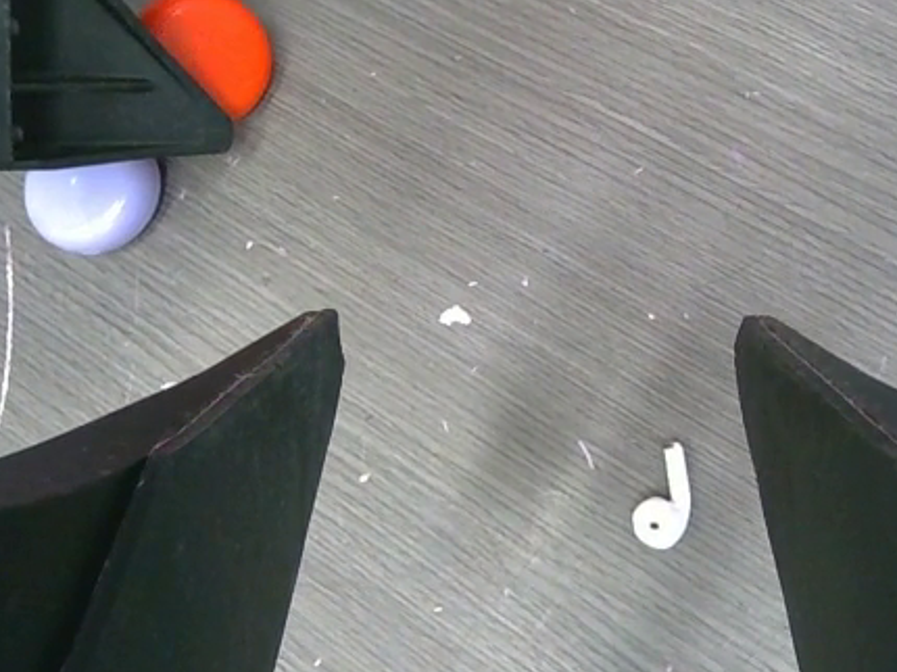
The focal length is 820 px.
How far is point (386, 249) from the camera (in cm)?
29.4
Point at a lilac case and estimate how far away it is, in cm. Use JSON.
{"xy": [94, 205], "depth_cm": 28.9}
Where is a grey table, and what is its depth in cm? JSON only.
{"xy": [895, 101], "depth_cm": 28.1}
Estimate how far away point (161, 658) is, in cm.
8.4
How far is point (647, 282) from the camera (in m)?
0.280
